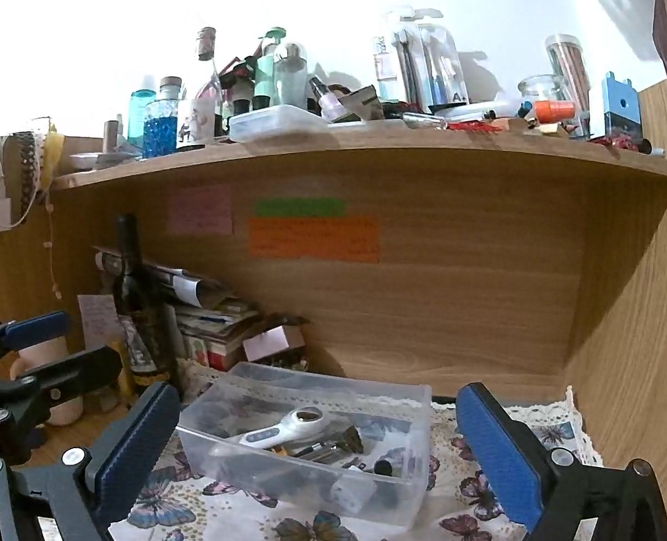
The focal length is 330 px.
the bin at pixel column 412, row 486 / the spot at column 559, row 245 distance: 38.1cm
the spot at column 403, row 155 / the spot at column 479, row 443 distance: 25.3cm
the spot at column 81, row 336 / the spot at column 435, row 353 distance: 58.3cm
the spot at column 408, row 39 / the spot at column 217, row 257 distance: 46.1cm
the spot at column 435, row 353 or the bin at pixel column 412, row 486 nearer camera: The bin at pixel column 412, row 486
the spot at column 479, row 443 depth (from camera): 8.7cm
